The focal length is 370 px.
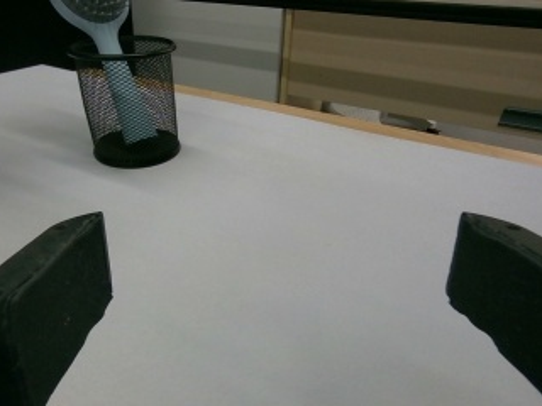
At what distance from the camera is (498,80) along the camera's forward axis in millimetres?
1235

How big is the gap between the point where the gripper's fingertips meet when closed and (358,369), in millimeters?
102

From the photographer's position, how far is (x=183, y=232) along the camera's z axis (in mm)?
251

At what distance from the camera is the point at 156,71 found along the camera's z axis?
11.70 inches

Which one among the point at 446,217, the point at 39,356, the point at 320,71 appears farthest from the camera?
the point at 320,71

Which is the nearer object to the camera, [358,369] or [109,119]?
[358,369]

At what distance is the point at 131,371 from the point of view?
6.41 inches

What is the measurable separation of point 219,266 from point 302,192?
0.368ft

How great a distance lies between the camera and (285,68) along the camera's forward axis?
150.9 centimetres

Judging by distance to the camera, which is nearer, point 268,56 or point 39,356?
point 39,356

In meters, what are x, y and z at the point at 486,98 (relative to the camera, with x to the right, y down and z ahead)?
(0.718, -0.348, 1.276)

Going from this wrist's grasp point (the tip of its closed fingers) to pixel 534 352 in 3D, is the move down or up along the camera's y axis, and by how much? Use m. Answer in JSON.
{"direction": "down", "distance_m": 0.023}

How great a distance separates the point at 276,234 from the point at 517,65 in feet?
4.216

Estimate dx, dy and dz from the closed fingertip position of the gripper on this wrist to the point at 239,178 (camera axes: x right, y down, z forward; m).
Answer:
(-0.029, -0.028, 0.208)

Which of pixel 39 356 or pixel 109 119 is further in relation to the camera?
pixel 109 119

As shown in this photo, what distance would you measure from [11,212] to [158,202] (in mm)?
106

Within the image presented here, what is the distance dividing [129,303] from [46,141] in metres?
0.254

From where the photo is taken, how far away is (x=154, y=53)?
0.283 metres

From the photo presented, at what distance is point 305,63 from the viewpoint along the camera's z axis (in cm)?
147.5

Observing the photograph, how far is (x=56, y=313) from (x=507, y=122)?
1506 millimetres

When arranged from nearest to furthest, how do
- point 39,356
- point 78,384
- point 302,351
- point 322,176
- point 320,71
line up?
point 39,356, point 78,384, point 302,351, point 322,176, point 320,71

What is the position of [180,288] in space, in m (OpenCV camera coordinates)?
(-0.052, 0.049, 0.208)

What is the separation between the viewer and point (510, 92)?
4.057 feet

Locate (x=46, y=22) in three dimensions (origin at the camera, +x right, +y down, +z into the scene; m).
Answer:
(-0.652, -0.525, 1.017)

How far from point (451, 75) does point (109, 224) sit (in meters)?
1.336

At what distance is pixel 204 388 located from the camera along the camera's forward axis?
0.524 ft

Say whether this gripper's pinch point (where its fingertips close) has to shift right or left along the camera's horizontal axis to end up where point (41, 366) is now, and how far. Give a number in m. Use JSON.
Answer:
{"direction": "left", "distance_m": 0.039}
